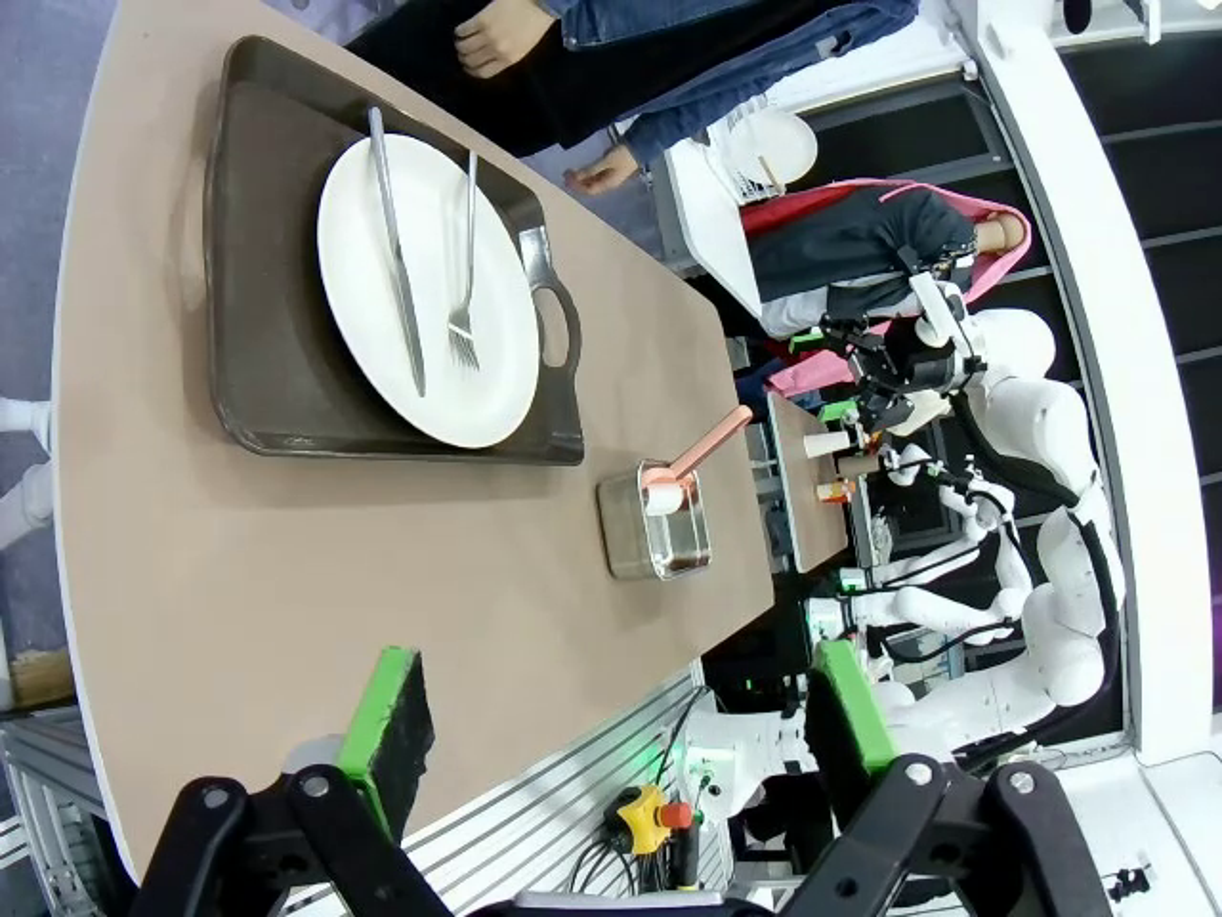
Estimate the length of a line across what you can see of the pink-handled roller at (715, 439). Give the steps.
Actual span ≈ 13.4 cm
Edge pixels: (651, 485), (751, 414)
Span in pixels = √((751 − 651)² + (485 − 414)²) = 123 px
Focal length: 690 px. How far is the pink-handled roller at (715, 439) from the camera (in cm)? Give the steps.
Depth = focal length × actual span / span in pixels = 690 × 13.4 / 123 = 75.2 cm
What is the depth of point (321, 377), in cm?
41.0
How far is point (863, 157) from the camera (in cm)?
466.8
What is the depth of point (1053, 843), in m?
0.08
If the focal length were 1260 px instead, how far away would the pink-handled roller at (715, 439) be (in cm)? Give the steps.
Depth = focal length × actual span / span in pixels = 1260 × 13.4 / 123 = 137.3 cm
